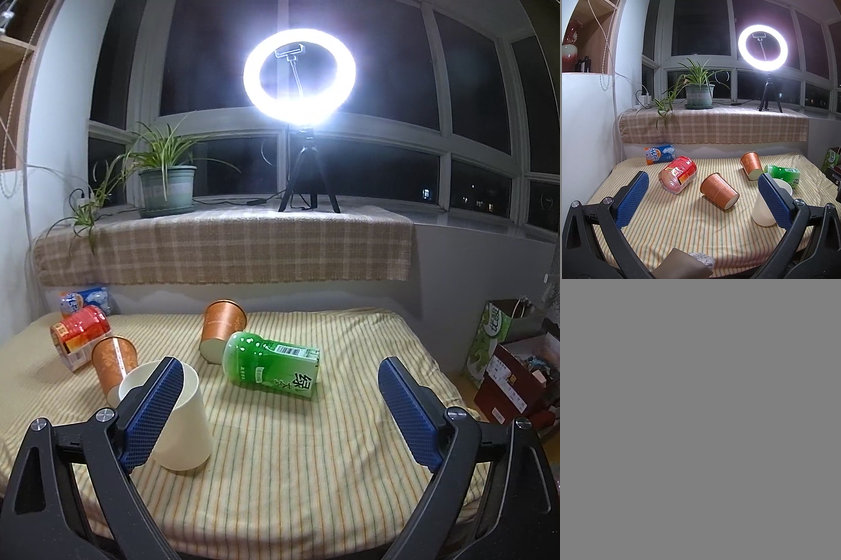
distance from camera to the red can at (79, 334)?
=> 30.7 cm
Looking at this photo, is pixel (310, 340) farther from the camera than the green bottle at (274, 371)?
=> Yep
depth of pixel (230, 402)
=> 29.1 cm
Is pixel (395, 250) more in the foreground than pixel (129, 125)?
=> Yep
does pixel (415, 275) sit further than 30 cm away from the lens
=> Yep
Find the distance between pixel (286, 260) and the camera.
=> 49.9 cm
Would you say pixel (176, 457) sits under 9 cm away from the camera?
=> Nope
